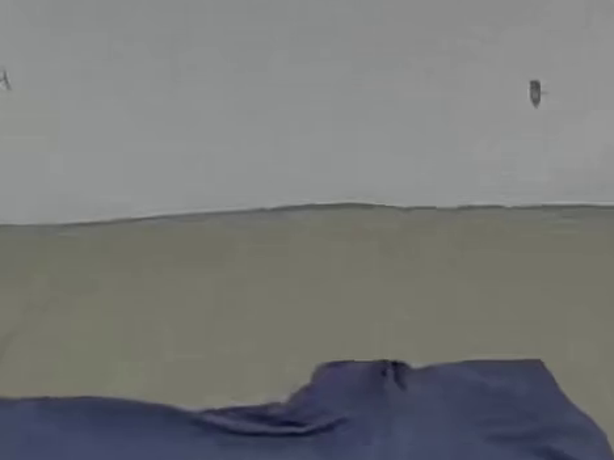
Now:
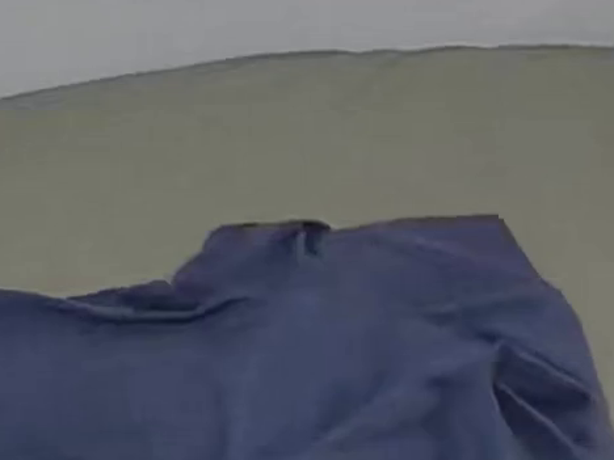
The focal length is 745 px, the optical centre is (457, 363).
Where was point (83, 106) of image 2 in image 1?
[153, 241]
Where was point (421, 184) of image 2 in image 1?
[472, 331]
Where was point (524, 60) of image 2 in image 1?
[543, 220]
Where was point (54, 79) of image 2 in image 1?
[114, 210]
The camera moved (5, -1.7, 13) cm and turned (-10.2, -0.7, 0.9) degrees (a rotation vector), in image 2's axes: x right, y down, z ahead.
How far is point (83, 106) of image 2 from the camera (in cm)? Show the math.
In image 1: (153, 241)
Lens distortion: too large to triangulate
Estimated depth ≈ 87.9 cm
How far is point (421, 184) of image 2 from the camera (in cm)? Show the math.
In image 1: (472, 331)
Lens distortion: small
Corrected for the turn = (472, 331) rotated by (10.2, 0.7, -0.9) degrees = (480, 195)
Parallax in x = 480 − 421 = 59 px
Pixels from centre = 480 − 457 = 23 px
Depth = (focal length × move right − pixels from centre × move ahead) ÷ parallax = (745 × 5 − 23 × 13) ÷ 59 = (3725 − 299) ÷ 59 = 3426 ÷ 59 = 58.1 cm
